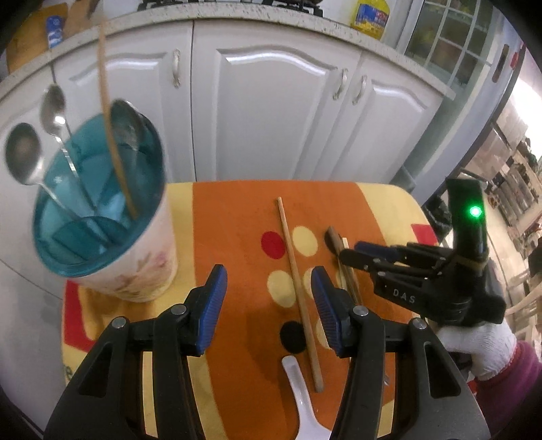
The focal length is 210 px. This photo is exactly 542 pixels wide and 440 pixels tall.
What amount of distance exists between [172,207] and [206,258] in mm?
84

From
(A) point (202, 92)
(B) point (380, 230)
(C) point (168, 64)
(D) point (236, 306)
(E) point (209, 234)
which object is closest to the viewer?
(D) point (236, 306)

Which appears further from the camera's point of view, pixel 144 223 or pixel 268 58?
pixel 268 58

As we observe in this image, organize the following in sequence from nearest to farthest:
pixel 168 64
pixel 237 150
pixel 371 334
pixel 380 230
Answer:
1. pixel 371 334
2. pixel 380 230
3. pixel 168 64
4. pixel 237 150

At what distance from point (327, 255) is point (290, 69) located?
48.1 centimetres

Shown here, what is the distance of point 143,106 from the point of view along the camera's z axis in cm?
44.2

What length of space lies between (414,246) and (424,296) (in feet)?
0.35

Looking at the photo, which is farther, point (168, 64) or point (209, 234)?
point (168, 64)

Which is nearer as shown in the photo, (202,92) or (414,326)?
(414,326)

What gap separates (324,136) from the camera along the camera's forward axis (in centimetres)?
65.1

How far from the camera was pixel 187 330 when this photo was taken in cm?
7.0

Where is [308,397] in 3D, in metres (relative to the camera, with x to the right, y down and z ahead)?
(0.038, 0.165, 0.140)

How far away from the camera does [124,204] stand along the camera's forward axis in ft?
0.52

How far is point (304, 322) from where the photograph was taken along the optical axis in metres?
0.19

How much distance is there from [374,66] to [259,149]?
46.8 cm

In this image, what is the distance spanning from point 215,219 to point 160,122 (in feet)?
1.51

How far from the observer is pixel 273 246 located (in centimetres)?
24.0

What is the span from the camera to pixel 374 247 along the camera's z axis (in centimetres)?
21.5

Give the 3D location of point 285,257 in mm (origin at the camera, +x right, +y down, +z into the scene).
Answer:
(20, 41, 235)

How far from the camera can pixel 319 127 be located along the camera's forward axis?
0.61 metres

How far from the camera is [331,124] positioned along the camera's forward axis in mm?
608

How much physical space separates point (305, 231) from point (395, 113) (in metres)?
0.65

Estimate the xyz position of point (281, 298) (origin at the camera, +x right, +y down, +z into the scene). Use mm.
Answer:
(14, 80, 207)
